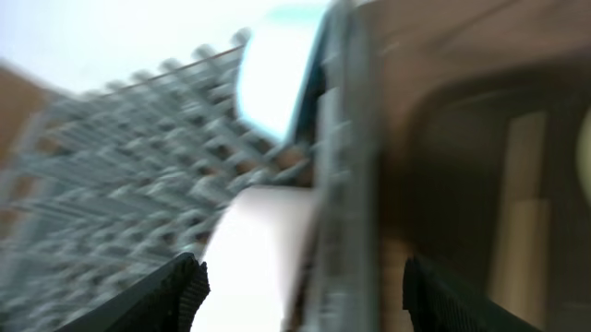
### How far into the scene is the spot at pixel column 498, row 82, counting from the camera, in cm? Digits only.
24.6

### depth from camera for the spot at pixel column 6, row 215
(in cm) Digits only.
39.8

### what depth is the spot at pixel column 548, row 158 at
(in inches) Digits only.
8.2

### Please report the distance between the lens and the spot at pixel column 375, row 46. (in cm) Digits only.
32.6

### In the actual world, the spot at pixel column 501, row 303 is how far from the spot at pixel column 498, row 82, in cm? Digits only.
17.1

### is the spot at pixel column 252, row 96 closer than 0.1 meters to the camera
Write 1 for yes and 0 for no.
0

